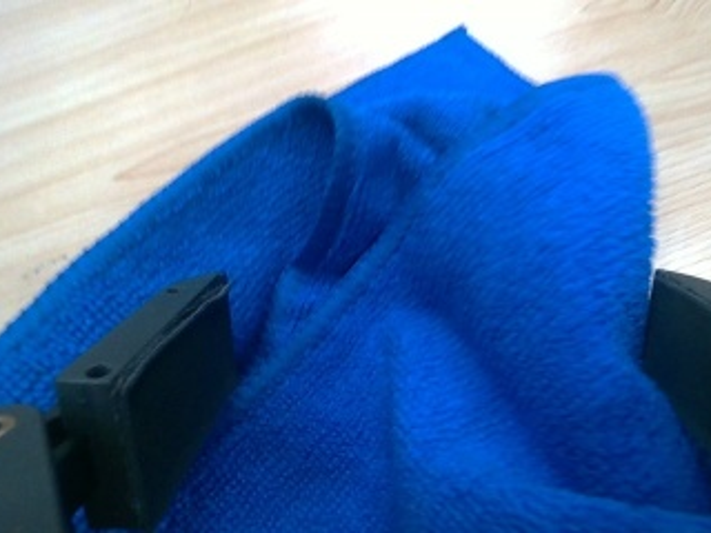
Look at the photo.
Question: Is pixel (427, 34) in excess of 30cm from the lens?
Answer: No

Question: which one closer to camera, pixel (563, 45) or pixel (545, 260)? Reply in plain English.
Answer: Pixel (545, 260) is closer to the camera.

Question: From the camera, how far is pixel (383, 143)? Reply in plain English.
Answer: About 11.9cm from the camera.

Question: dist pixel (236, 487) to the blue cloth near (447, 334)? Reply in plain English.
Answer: Close to 5.2cm.

